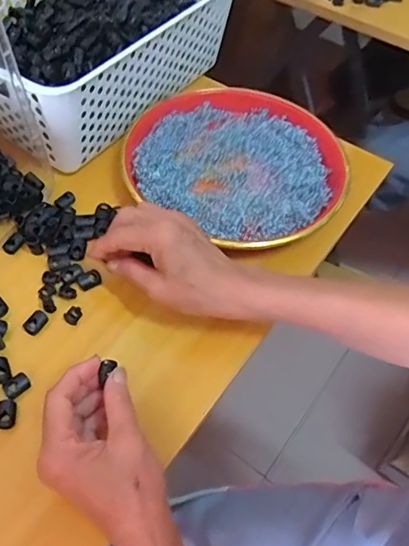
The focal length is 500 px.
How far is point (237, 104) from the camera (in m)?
0.501
